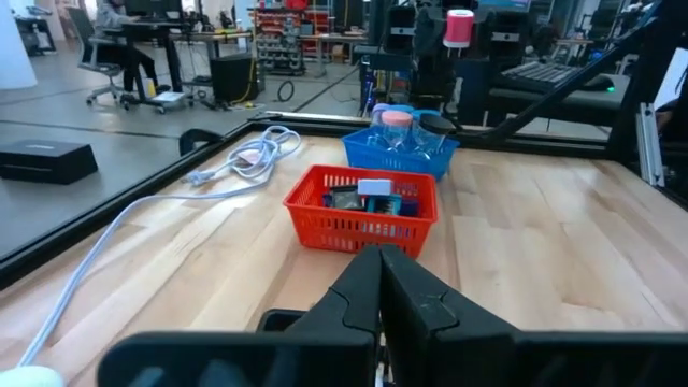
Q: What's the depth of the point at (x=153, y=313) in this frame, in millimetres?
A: 292 mm or so.
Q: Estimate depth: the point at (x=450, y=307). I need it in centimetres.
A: 6.5 cm from the camera.
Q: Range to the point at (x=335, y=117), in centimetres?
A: The point at (x=335, y=117) sits about 82.9 cm away.
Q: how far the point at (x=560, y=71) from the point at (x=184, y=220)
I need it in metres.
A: Straight line: 1.111 m.
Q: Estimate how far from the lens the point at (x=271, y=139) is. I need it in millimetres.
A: Around 676 mm.
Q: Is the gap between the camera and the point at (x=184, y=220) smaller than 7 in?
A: No.
